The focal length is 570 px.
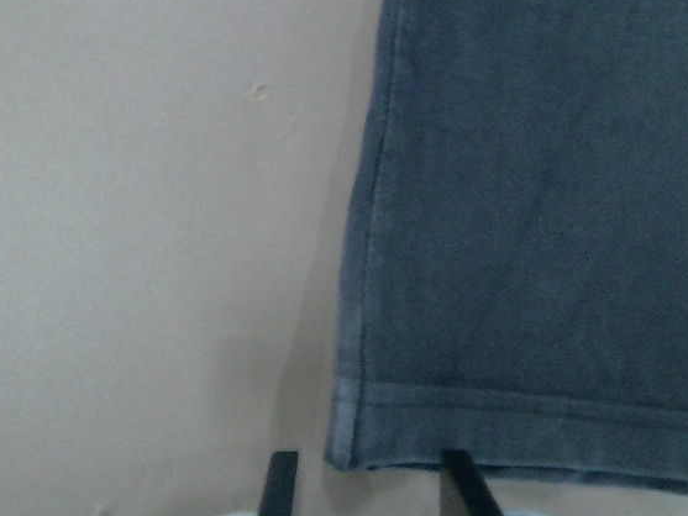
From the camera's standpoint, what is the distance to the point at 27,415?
0.143 m

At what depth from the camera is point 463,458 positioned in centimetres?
13.9

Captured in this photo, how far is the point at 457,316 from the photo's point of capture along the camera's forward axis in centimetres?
18.2

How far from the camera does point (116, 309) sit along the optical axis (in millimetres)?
153

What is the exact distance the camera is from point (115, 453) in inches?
5.85

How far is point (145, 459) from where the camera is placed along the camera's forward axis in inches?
5.94

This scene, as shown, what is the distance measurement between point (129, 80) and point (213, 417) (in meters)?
0.097

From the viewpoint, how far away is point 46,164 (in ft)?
0.497

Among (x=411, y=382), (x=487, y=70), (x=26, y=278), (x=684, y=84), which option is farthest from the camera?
(x=684, y=84)

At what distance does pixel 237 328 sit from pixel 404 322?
50 millimetres

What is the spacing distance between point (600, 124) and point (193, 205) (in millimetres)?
146

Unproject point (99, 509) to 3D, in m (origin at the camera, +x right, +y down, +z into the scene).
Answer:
(-0.064, 0.066, 0.146)

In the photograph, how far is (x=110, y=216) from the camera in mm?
155

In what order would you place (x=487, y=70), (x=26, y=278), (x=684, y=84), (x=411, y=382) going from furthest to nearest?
(x=684, y=84), (x=487, y=70), (x=411, y=382), (x=26, y=278)

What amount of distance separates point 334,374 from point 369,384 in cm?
1.1

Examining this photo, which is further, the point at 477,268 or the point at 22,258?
the point at 477,268

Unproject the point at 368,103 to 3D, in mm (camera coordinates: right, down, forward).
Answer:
(8, -49, 184)

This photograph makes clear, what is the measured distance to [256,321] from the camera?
0.540ft

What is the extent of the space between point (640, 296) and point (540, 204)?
5.0cm

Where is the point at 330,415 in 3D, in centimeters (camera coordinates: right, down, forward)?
(-0.4, 4.6, 16.7)

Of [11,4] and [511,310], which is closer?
[11,4]

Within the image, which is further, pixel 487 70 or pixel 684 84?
pixel 684 84

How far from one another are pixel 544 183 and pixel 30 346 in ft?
0.545
